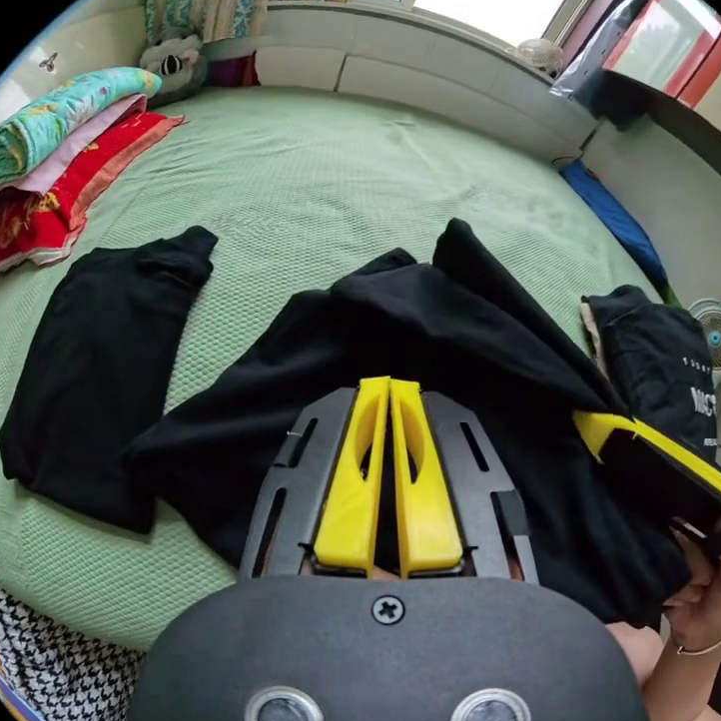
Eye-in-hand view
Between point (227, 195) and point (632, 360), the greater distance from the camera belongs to point (227, 195).
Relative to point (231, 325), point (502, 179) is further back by 17.4 inches.
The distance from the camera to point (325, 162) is 21.2 inches.
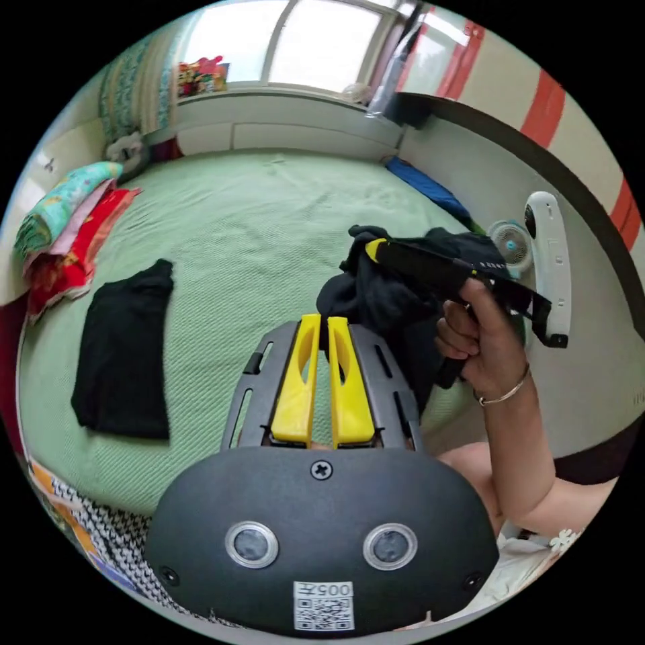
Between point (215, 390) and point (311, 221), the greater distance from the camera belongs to point (311, 221).
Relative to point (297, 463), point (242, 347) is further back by 10.3 inches.
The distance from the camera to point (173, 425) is 8.8 inches.
